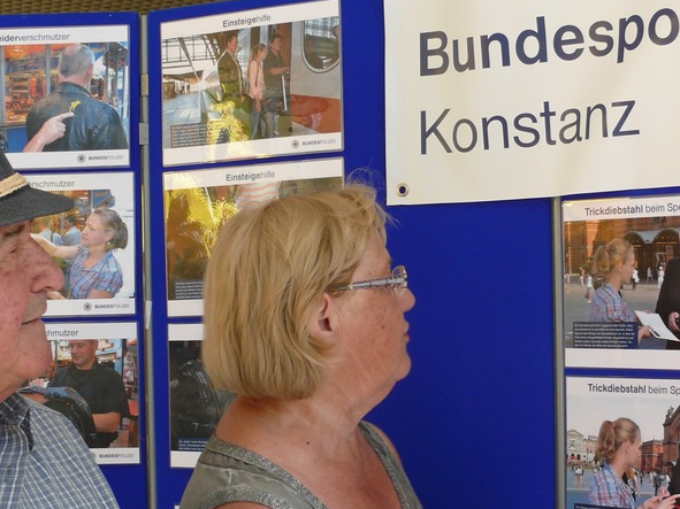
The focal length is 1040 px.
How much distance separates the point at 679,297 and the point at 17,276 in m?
1.21

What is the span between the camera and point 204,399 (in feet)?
8.34

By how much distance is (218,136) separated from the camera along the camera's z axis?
251 centimetres

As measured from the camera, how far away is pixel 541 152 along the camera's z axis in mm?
2128

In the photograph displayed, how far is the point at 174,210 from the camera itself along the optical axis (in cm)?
258

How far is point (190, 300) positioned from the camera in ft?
8.37

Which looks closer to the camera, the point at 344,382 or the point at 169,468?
the point at 344,382

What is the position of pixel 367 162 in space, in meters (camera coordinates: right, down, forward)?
(0.06, -0.20, 2.36)

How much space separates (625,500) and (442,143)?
835mm

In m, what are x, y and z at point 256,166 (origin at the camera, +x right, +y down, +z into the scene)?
(-0.20, -0.21, 2.47)

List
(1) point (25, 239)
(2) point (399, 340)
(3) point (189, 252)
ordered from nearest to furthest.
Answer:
(1) point (25, 239) < (2) point (399, 340) < (3) point (189, 252)

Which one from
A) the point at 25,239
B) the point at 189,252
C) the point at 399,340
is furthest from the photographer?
the point at 189,252

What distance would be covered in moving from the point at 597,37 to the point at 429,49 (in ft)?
1.21

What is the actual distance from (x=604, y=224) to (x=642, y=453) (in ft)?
1.52

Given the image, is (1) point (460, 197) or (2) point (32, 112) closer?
(1) point (460, 197)

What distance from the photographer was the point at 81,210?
8.70 feet

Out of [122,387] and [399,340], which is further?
[122,387]

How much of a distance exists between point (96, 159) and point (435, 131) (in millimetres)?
894

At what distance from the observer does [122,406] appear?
2.62 metres

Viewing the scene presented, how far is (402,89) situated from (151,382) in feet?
3.17

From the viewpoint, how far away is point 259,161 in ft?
8.10

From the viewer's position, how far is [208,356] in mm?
1968

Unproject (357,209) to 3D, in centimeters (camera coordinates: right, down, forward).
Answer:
(3, -8, 199)
